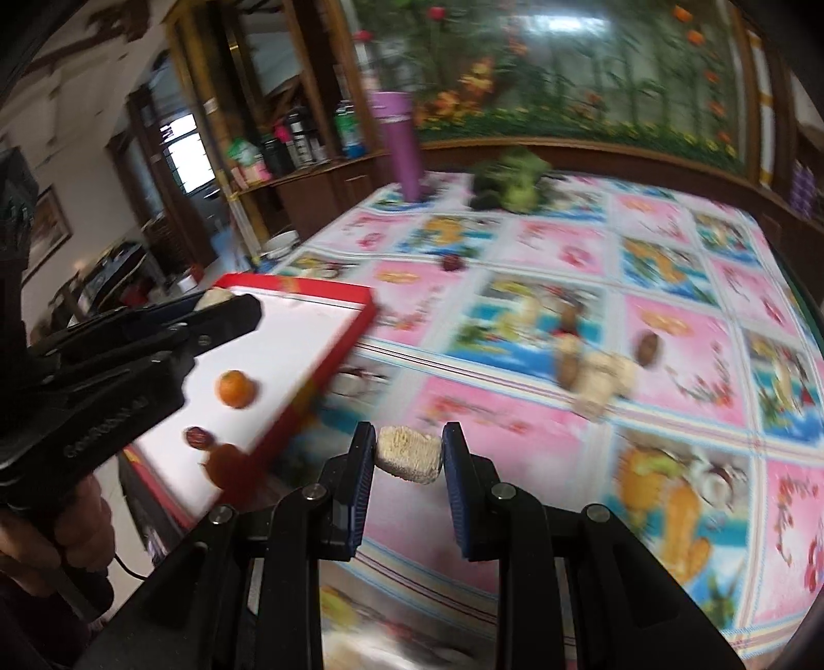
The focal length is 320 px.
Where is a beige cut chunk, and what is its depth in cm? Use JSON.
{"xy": [407, 454], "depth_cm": 10.6}
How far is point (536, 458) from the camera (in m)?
0.171
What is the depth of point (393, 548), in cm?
15.0
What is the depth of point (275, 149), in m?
1.361
